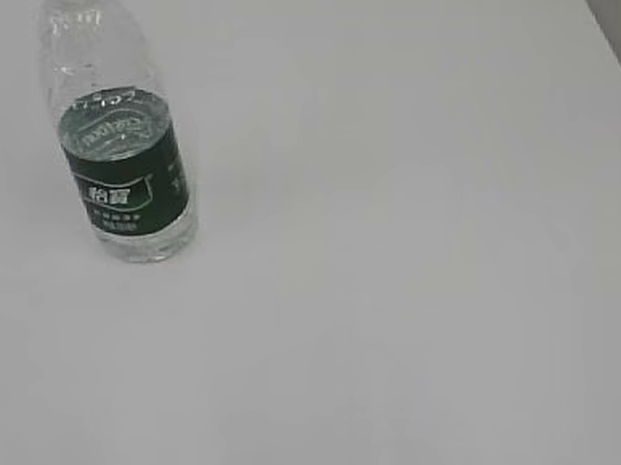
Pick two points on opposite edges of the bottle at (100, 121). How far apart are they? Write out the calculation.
Actual span: about 5.6 cm
Endpoints: (59, 135), (166, 101)
Span in the image = sqrt((166 - 59)^2 + (135 - 101)^2) = 112 px
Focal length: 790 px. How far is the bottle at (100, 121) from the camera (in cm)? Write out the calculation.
Depth = focal length * actual span / span in the image = 790 * 5.6 / 112 = 39.5 cm
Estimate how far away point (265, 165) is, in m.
0.503
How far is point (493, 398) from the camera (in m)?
0.398
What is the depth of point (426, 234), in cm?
46.7
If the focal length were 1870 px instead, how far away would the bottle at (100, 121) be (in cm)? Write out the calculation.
Depth = focal length * actual span / span in the image = 1870 * 5.6 / 112 = 93.5 cm
